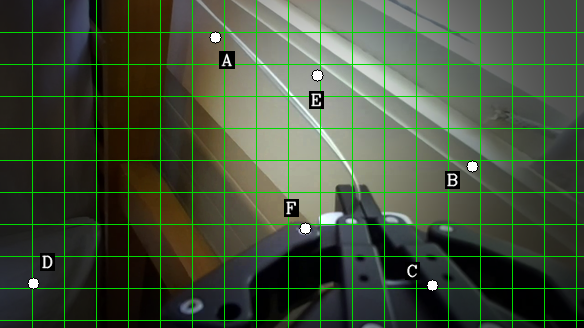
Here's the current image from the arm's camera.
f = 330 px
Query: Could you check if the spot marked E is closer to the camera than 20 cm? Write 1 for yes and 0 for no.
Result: 0
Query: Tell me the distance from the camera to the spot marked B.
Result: approximately 22.9 cm
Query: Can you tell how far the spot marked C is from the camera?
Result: approximately 8.6 cm
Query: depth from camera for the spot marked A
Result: approximately 39.7 cm
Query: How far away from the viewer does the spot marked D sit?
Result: approximately 51.0 cm
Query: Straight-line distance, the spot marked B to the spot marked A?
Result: approximately 31.3 cm
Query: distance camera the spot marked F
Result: approximately 12.1 cm
